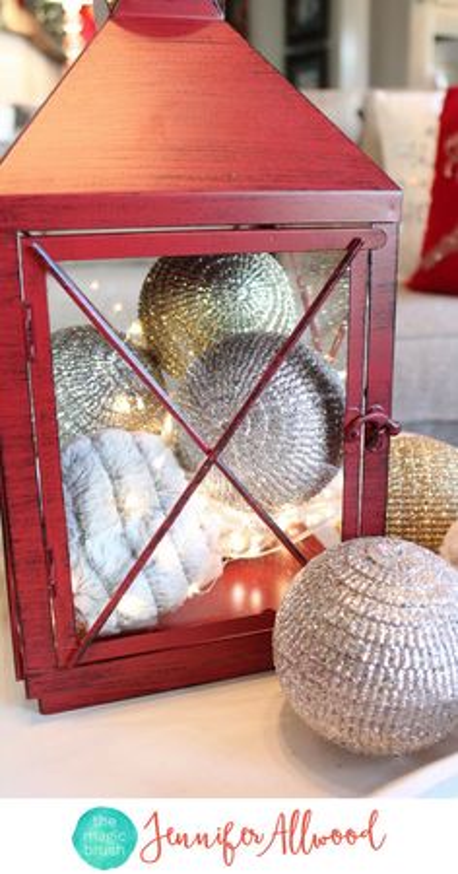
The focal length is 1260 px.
> what depth is the throw pillow at (406, 156) at
A) 13 ft B) 8 ft C) 5 ft
B
